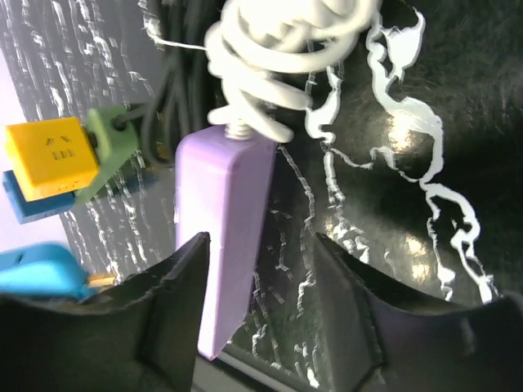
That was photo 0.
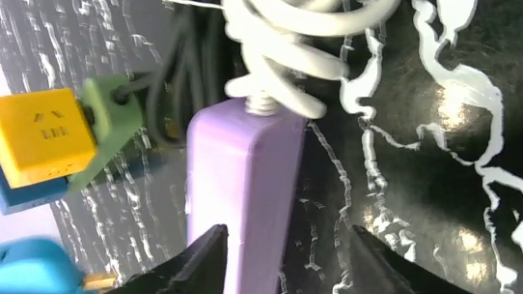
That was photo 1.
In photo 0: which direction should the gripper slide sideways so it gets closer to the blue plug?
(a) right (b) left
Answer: b
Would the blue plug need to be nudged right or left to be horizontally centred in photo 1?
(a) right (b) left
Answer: a
